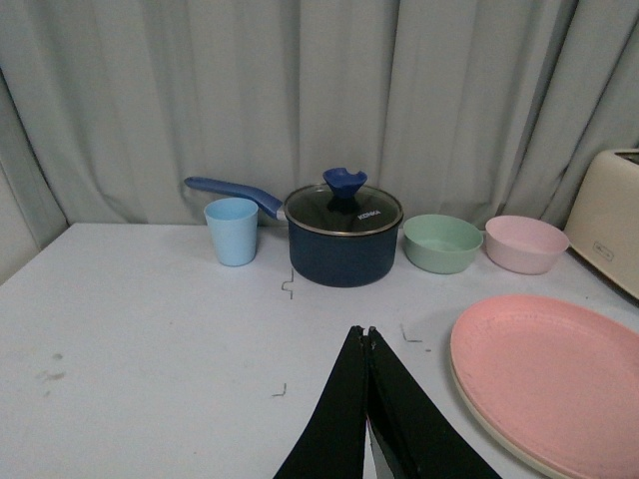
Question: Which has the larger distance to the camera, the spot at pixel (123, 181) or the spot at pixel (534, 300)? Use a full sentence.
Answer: Measured from the camera, the farther of the spot at pixel (123, 181) and the spot at pixel (534, 300) is the spot at pixel (123, 181).

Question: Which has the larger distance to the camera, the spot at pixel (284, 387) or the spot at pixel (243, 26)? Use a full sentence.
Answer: Measured from the camera, the farther of the spot at pixel (284, 387) and the spot at pixel (243, 26) is the spot at pixel (243, 26).

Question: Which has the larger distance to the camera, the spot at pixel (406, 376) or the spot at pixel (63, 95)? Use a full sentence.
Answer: Measured from the camera, the farther of the spot at pixel (406, 376) and the spot at pixel (63, 95) is the spot at pixel (63, 95).

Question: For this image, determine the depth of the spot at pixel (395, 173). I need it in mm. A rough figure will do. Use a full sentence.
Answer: Looking through the camera, the spot at pixel (395, 173) is about 622 mm away.

